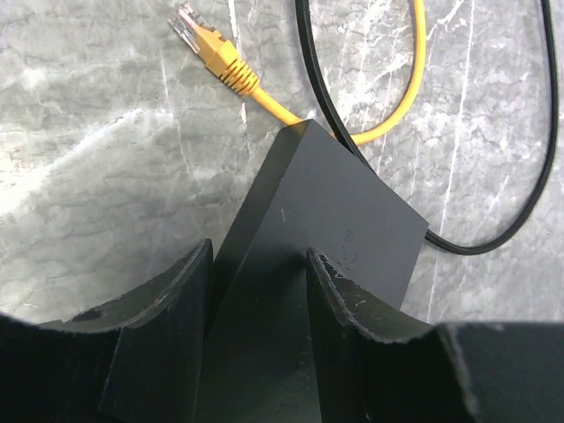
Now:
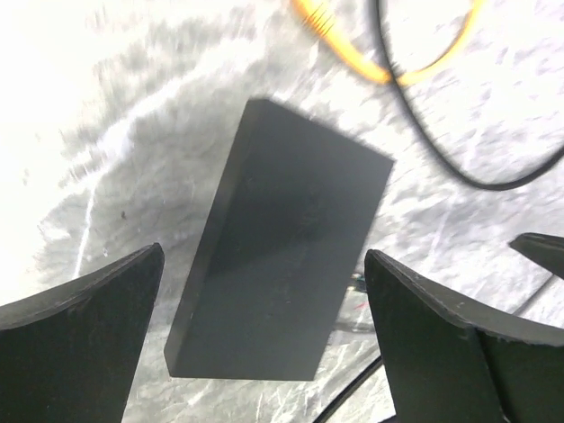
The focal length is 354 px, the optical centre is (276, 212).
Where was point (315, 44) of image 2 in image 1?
[243, 104]
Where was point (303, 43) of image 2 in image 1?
[227, 104]
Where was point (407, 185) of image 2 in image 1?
hidden
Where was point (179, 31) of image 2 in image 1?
[44, 99]
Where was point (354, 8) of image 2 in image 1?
[286, 61]
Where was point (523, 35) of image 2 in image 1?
[469, 84]
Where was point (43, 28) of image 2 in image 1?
out of view
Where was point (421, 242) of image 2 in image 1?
hidden
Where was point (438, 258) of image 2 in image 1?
hidden
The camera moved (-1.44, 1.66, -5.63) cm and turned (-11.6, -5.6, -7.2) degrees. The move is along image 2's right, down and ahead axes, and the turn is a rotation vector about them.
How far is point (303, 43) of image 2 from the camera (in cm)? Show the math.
In image 1: (227, 104)
Lens distortion: small
Corrected for the turn = (227, 104) rotated by (11.6, 5.6, 7.2) degrees = (279, 17)
Disparity in y = 17 - 43 = -26 px
Pixels from centre = 17 - 212 = -195 px
Depth = (focal length * move down - pixels from centre * move ahead) / disparity = (354 * 1.66 - (-195) * (-5.63)) / (-26) = (587.64 - 1097.85) / (-26) = -510.21 / (-26) = 19.6 cm
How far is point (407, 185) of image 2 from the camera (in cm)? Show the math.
In image 1: hidden, so can't triangulate
Depth by eye ≈ 27.0 cm
